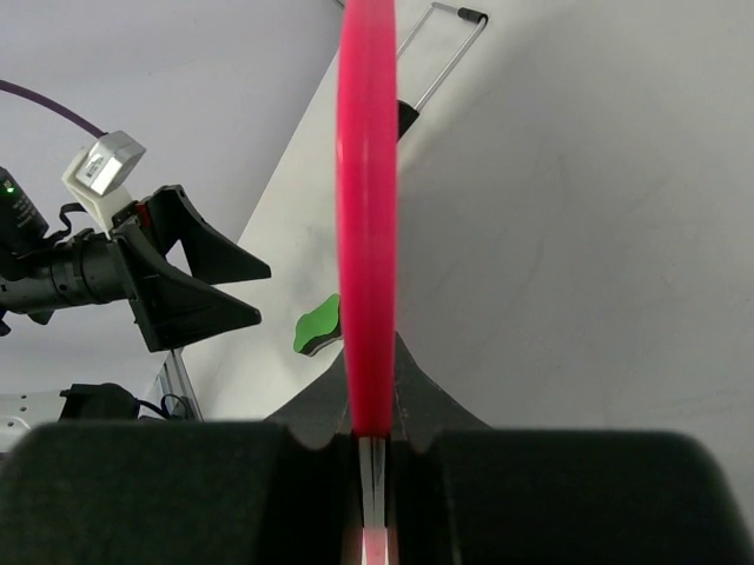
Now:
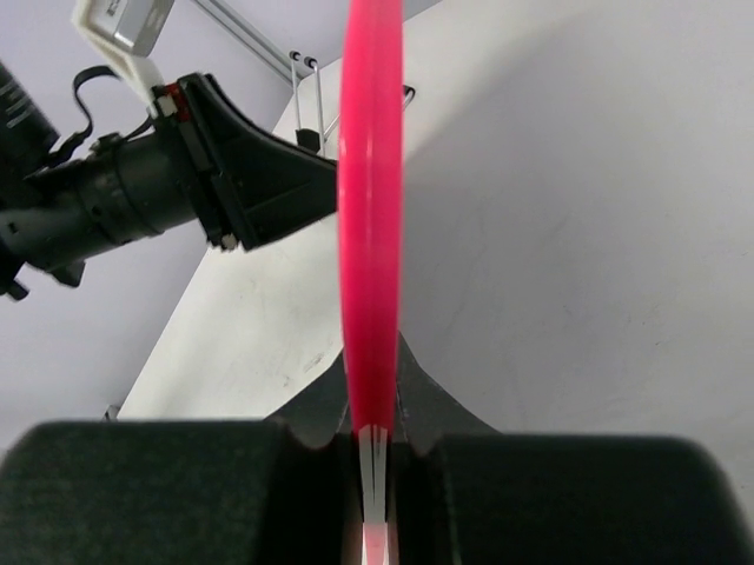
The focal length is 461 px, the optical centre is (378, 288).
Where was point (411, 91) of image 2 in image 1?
[483, 17]
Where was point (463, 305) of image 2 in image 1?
[533, 269]
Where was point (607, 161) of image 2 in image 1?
[728, 103]
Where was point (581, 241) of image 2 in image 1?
[683, 203]
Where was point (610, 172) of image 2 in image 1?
[731, 116]
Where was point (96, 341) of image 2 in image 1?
hidden
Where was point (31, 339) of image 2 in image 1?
hidden
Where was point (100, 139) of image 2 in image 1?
moved
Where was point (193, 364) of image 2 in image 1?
hidden
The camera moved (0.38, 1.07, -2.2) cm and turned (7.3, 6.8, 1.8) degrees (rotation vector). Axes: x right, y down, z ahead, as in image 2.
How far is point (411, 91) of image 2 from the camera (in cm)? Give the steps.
Match in image 1: (483, 17)
Lens distortion: small
Corrected for the turn = (483, 17) rotated by (-7.3, -6.8, -1.8) degrees = (415, 93)
Parallax in x = 415 - 411 = 4 px, too small to triangulate
Depth by eye ≈ 51.0 cm
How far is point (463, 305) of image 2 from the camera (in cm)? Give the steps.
Match in image 1: (533, 269)
Lens distortion: small
Corrected for the turn = (533, 269) rotated by (-7.3, -6.8, -1.8) degrees = (475, 324)
Parallax in y = 324 - 305 = 19 px
Pixels from centre = 324 - 288 = 36 px
Depth = (focal length · move down - pixels from centre · move ahead) / parallax = (461 · 1.07 - 36 · (-2.2)) / 19 = (493.27 - (-79.2)) / 19 = 572.47 / 19 = 30.1 cm
